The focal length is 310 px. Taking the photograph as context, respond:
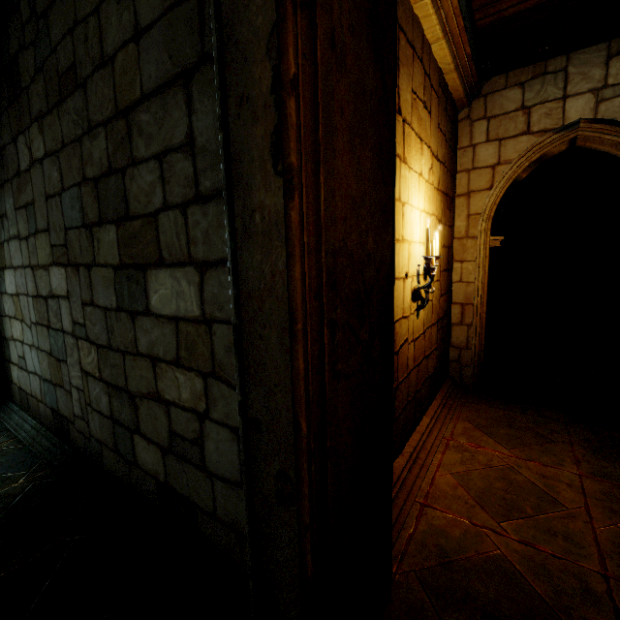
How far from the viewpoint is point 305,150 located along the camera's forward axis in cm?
116

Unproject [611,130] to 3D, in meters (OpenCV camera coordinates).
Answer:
(3.84, -2.29, 3.94)

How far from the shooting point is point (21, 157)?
11.3ft

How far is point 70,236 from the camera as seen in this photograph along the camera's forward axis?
2.93 metres

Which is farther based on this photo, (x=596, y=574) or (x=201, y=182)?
(x=596, y=574)

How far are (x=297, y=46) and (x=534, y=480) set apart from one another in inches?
160

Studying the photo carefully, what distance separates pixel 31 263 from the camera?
3.68m

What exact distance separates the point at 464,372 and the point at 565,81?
14.3 ft

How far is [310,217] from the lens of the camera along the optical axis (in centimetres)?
120

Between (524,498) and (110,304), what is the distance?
13.5ft

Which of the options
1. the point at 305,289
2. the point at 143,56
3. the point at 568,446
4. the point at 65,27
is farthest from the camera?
the point at 568,446

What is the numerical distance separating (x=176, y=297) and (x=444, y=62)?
4086 millimetres

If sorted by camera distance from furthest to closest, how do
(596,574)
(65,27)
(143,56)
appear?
(65,27) → (596,574) → (143,56)

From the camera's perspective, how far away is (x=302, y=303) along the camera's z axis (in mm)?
1228

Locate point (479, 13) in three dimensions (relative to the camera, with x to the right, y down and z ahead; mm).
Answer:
(2078, -3650, 3811)

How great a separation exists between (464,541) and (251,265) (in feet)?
9.13

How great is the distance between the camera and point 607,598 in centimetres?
204

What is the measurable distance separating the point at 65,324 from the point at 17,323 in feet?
5.80

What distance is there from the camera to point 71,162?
2.71 metres

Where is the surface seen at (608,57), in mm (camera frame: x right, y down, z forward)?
(3747, -3164, 3887)

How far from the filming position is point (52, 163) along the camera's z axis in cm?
296

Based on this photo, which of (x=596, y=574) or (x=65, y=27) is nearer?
(x=596, y=574)
